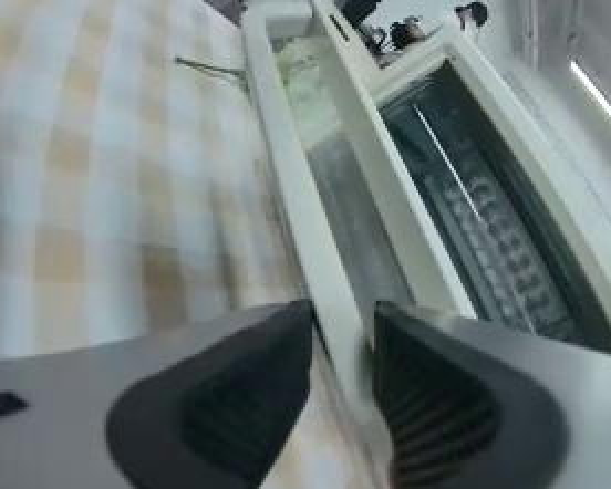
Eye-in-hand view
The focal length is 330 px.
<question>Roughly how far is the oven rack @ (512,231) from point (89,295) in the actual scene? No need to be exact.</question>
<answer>0.34m</answer>
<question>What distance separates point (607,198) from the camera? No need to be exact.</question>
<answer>3.76m</answer>
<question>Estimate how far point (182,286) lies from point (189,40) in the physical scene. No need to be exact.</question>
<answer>0.31m</answer>
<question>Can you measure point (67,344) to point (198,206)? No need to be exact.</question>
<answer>0.16m</answer>
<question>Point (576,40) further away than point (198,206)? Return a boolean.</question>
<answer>true</answer>
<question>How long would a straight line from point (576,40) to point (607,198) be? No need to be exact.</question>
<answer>2.50m</answer>
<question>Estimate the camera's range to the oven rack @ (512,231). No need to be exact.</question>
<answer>0.29m</answer>
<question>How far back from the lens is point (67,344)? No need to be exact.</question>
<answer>0.18m</answer>
